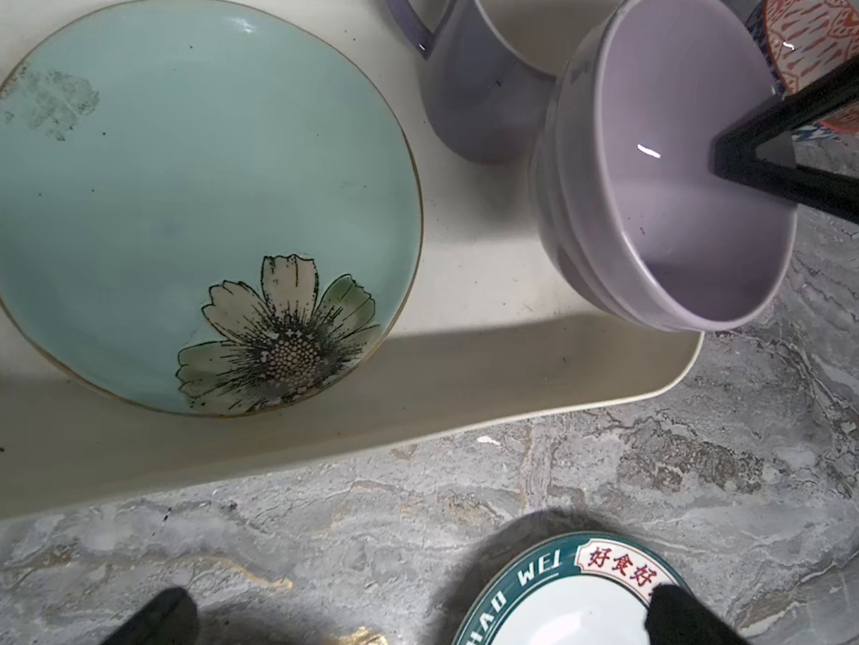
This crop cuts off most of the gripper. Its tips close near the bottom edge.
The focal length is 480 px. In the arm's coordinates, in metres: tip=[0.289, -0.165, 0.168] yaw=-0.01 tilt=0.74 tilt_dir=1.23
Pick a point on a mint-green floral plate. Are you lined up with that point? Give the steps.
Mint-green floral plate: pixel (169, 197)
Spot straight below the gripper: (333, 529)
Gap right in the image ≈ -0.087 m
Gap up in the image ≈ 0.150 m
Image right, in the arm's axes = (cos(yaw), sin(yaw)) = (cos(-0.01), sin(-0.01)) = (1.000, -0.010)
Image up, in the arm's axes = (-sin(yaw), cos(yaw)) = (0.010, 1.000)
Move = gap right × image right + gap up × image up = -0.087 × (1.000, -0.010) + 0.150 × (0.010, 1.000) = (-0.085, 0.151) m
Target = tip + move = (0.289, -0.165) + (-0.085, 0.151) = (0.204, -0.014) m
Length of the move = √((-0.085)² + 0.151²) = 0.173 m
Lined up (within 0.02 m)? 0.173 ≥ 0.02, so no
